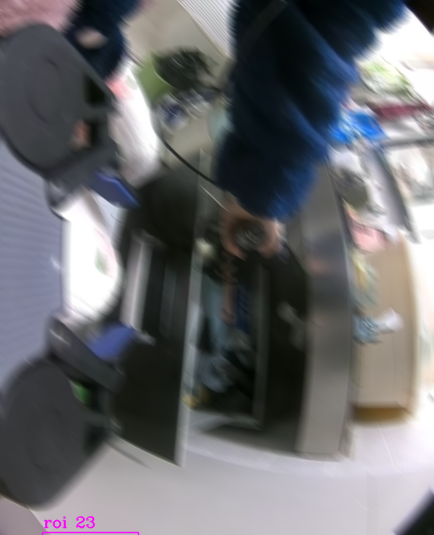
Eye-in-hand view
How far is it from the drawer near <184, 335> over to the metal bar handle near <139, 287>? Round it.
About 8 cm
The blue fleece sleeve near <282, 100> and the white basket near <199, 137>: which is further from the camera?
The white basket
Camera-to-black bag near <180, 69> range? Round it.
About 86 cm
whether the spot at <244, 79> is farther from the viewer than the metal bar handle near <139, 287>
No
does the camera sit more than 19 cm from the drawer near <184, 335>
Yes
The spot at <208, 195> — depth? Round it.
About 46 cm
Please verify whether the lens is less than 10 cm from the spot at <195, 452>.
No
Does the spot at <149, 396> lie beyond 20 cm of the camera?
Yes
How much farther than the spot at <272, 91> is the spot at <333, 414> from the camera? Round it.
About 9 cm
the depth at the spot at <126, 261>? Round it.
About 37 cm
